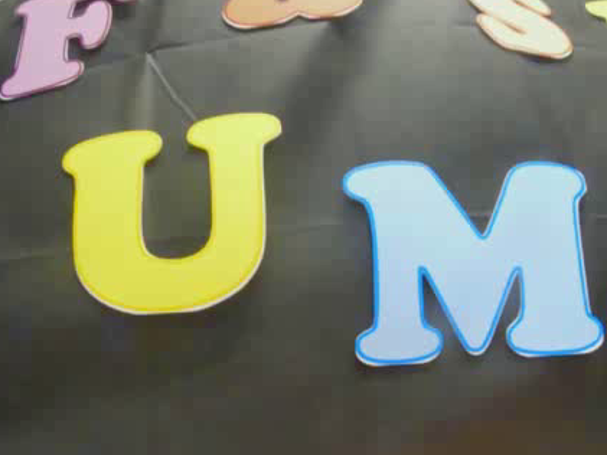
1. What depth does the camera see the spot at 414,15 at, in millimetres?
About 833 millimetres from the camera.
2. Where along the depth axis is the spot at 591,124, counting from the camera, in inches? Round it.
Maybe 30 inches.
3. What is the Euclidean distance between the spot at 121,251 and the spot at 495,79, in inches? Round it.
Estimated: 30 inches.
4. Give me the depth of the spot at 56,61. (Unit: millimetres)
Close to 906 millimetres.
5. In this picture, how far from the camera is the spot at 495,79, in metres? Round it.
That's 0.79 metres.
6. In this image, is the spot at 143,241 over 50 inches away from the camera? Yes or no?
No
